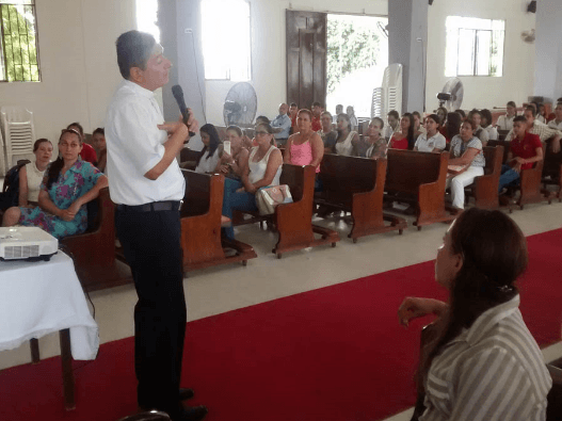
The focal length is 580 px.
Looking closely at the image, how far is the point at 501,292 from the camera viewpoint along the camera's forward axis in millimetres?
1157

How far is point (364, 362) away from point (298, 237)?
200cm

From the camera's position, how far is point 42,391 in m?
2.57

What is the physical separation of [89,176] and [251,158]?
168cm

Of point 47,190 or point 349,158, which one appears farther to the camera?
point 349,158

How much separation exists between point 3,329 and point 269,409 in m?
1.09

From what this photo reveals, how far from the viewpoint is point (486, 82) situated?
1617 cm

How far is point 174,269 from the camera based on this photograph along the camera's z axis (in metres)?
2.17

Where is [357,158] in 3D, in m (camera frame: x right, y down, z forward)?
(0.71, -0.48, 5.38)

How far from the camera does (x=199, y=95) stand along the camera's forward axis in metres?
8.44

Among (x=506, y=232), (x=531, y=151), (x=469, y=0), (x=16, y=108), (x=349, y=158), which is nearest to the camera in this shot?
(x=506, y=232)

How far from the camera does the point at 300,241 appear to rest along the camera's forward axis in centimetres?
476

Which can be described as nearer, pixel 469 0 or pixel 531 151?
pixel 531 151

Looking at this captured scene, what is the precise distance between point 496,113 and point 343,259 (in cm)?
949

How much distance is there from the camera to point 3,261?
213 cm

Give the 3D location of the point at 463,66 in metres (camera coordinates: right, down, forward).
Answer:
(4.91, -3.88, 15.71)

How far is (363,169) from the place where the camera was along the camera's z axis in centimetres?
533

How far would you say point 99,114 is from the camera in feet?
32.7

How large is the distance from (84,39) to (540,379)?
9849 millimetres

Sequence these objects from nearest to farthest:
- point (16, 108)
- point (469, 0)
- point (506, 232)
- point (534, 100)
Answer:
point (506, 232), point (16, 108), point (534, 100), point (469, 0)

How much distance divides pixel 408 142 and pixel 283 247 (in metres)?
3.08

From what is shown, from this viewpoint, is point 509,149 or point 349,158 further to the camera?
point 509,149

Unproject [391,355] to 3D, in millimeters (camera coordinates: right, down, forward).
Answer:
(554, 725, 2905)
